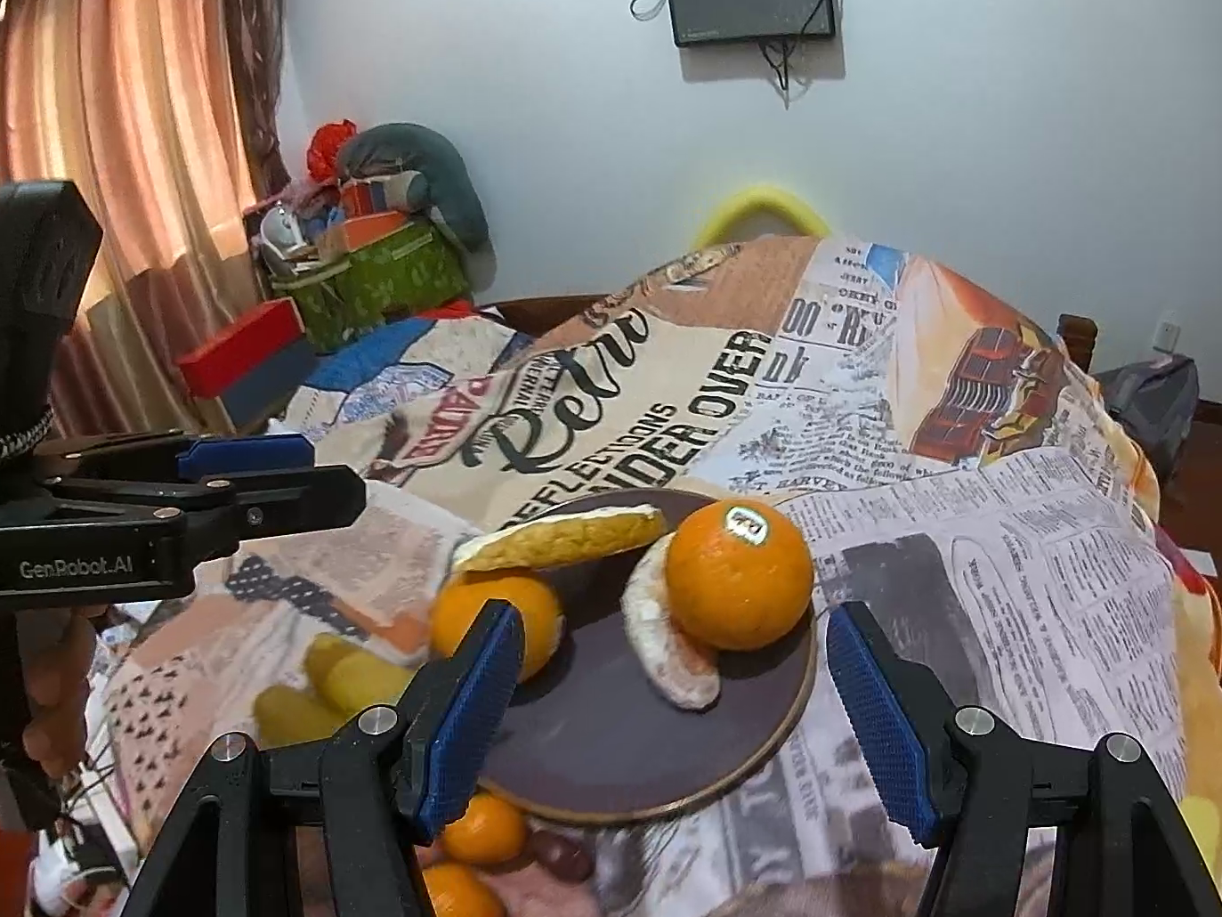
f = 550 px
(1) For horizontal centring in the photo, must the newspaper-print cloth at [962, 486] travel left or right?
Solution: Left.
(2) How does the small orange at [740, 563] compare with the newspaper-print cloth at [962, 486] in distance from the camera? Answer closer or farther.
Solution: Closer.
(3) The newspaper-print cloth at [962, 486] doesn't move. Which direction in the frame, up or down, does the dark round plate at [591, 743] have to travel to reach it?
Solution: Up.
(4) When the newspaper-print cloth at [962, 486] is moved over to the dark round plate at [591, 743], does it end up farther from the camera or closer to it?
Solution: Closer.
(5) In the picture, is the dark round plate at [591, 743] further left or further right than the newspaper-print cloth at [962, 486]?
Solution: Left.
(6) Is the small orange at [740, 563] less than 100 mm wide? (yes/no)
Solution: Yes.
(7) From the camera's view, to reach the newspaper-print cloth at [962, 486], which way must the small orange at [740, 563] travel horizontally?
Solution: Right.
